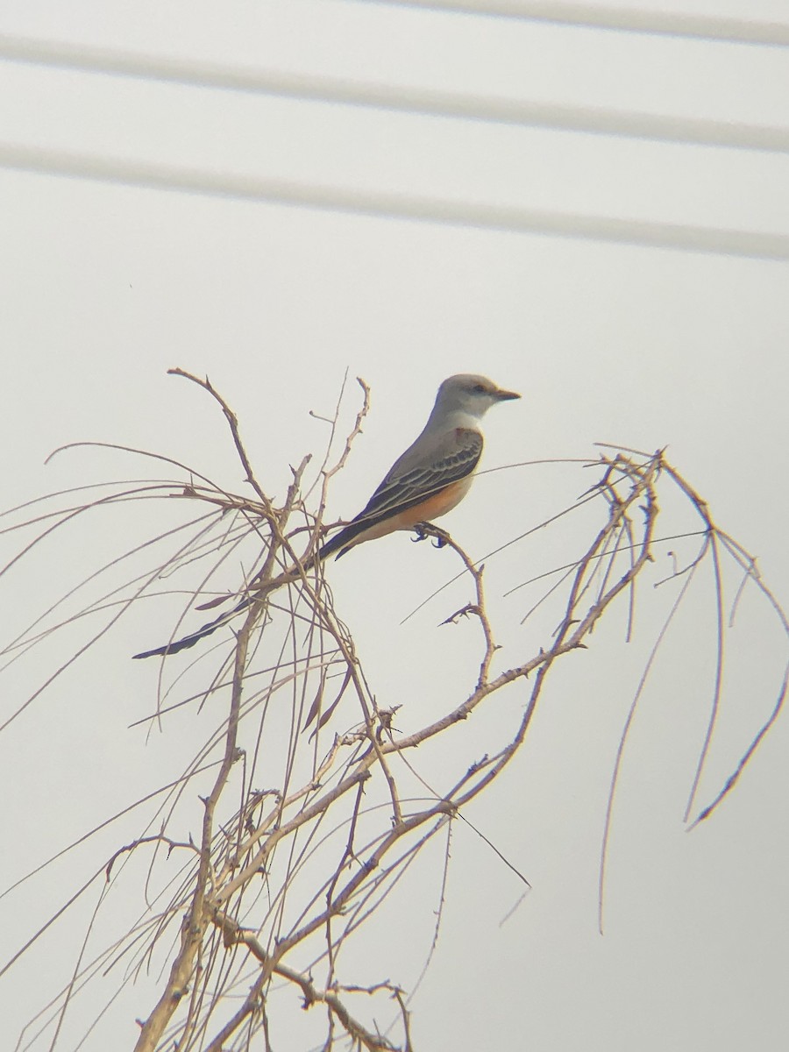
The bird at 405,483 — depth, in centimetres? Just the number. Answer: 109.4
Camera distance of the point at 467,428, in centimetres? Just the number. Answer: 114.9
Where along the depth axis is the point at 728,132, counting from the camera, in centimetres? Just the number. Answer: 119.3
